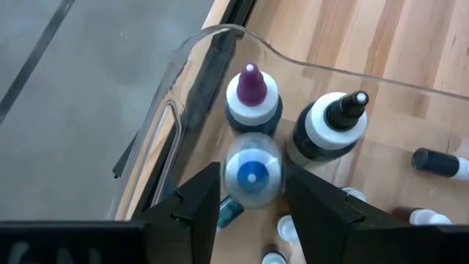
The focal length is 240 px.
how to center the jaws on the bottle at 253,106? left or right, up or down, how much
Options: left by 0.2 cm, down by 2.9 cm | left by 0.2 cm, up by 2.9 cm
left by 0.2 cm, up by 2.9 cm

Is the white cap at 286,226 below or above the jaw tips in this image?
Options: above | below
below

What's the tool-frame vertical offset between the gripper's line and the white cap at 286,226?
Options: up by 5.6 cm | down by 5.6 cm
down by 5.6 cm

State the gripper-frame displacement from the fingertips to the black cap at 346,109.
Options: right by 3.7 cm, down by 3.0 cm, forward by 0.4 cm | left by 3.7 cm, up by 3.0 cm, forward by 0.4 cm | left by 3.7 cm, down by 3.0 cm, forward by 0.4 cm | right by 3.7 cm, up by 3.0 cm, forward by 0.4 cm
right by 3.7 cm, up by 3.0 cm, forward by 0.4 cm

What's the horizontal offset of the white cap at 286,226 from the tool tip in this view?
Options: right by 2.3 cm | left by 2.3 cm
right by 2.3 cm

